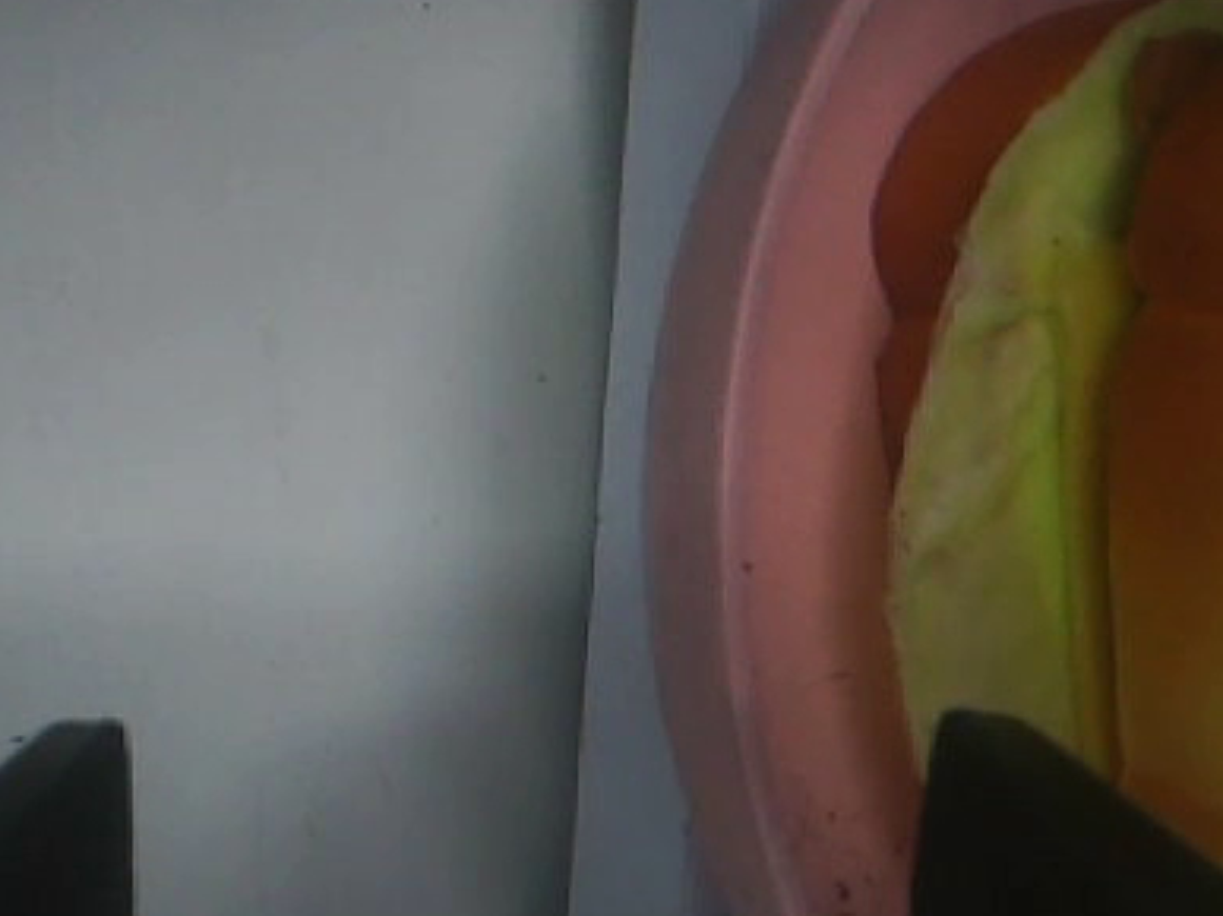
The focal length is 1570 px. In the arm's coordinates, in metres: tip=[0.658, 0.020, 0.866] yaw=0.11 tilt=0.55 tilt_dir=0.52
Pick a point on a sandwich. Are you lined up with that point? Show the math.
Sandwich: pixel (1158, 421)
Going straight down, the gripper lands at: (85, 517)
Error right in the image ≈ 0.120 m
Error up in the image ≈ 0.018 m
Image right, in the arm's axes = (cos(yaw), sin(yaw)) = (cos(0.11), sin(0.11)) = (0.994, 0.110)
Image up, in the arm's axes = (-sin(yaw), cos(yaw)) = (-0.110, 0.994)
Move = error right × image right + error up × image up = 0.120 × (0.994, 0.110) + 0.018 × (-0.110, 0.994) = (0.117, 0.031) m
Target = tip + move = (0.658, 0.020) + (0.117, 0.031) = (0.775, 0.051) m
Distance to move = √(0.117² + 0.031²) = 0.121 m
Lined up (within 0.02 m)? 0.121 ≥ 0.02, so no
